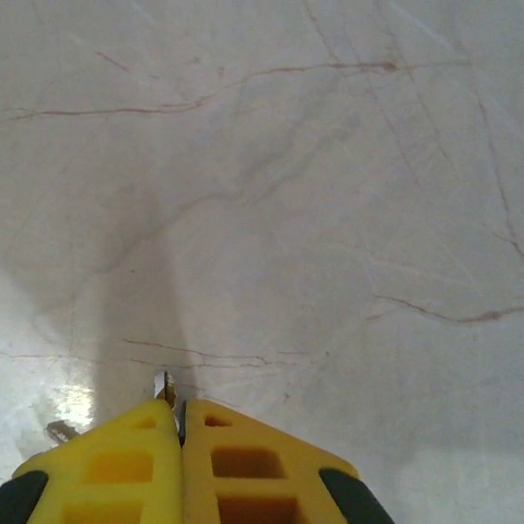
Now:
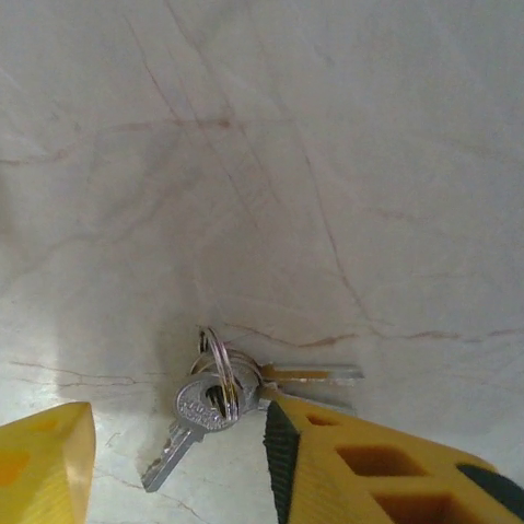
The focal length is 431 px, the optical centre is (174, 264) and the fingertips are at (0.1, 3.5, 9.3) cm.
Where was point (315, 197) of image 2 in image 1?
[489, 149]
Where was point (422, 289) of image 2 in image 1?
out of view
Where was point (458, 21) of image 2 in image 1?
out of view
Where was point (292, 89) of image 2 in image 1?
[475, 23]
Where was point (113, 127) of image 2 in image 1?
[262, 71]
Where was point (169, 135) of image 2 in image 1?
[325, 79]
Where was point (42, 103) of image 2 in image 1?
[182, 44]
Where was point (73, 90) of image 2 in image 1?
[220, 28]
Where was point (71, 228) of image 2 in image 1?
[206, 186]
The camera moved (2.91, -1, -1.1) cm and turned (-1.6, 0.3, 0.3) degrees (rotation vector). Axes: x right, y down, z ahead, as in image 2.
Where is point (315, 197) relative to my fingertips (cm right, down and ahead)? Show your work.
In image 1: (489, 149)
Lens distortion: small
Corrected for the turn = (489, 149) rotated by (1.6, -0.3, -0.3) degrees = (487, 135)
Disparity in x = 487 - 315 = 172 px
Pixels from centre = 487 - 174 = 313 px
Depth = (focal length * move right - pixels from centre * move ahead) / disparity = (431 * 2.91 - 313 * (-1.1)) / 172 = (1254.21 - (-344.3)) / 172 = 1598.51 / 172 = 9.3 cm
Right of the camera = (x - centre x) * depth / focal length = (315 - 174) * 9.3 / 431 = 3.0 cm
Down from the camera = (y - centre y) * depth / focal length = (197 - 264) * 9.3 / 431 = -1.4 cm
Offset = (right, down, depth) - fingertips = (3.0, -1.4, 9.3) - (0.1, 3.5, 9.3) = (2.9, -4.9, 0.0) cm
If I closed now, would that point be between the fingertips? no
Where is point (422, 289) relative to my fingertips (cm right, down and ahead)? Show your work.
In image 1: out of view, so can't triangulate
Depth by eye ≈ 9.4 cm
Right of the camera = (x - centre x) * depth / focal length = (422 - 174) * 9.4 / 431 = 5.4 cm
Down from the camera = (y - centre y) * depth / focal length = (289 - 264) * 9.4 / 431 = 0.5 cm
Offset = (right, down, depth) - fingertips = (5.4, 0.5, 9.4) - (0.1, 3.5, 9.3) = (5.3, -3.0, 0.1) cm
If I closed now, would that point be between the fingertips? no
